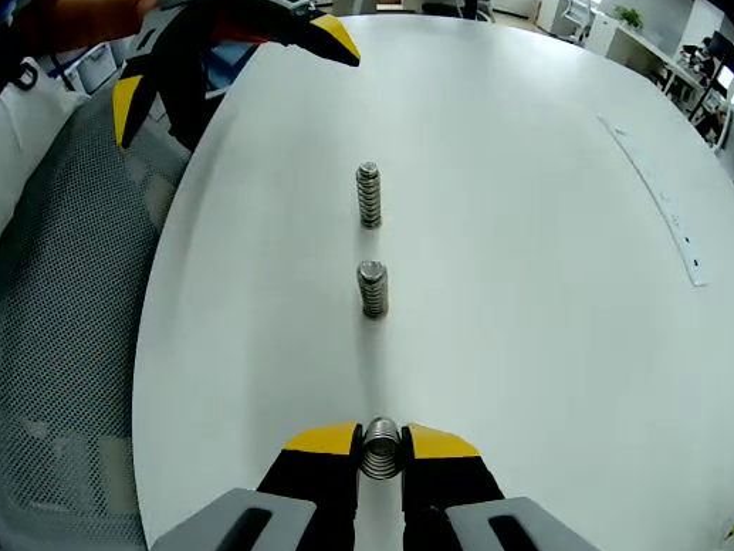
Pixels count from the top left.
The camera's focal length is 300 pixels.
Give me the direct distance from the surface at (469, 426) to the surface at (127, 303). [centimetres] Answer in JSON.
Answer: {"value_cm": 30.5}
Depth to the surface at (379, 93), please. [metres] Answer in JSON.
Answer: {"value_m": 0.323}
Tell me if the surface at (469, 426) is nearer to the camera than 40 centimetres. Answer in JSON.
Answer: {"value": true}
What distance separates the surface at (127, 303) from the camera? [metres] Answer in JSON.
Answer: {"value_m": 0.219}
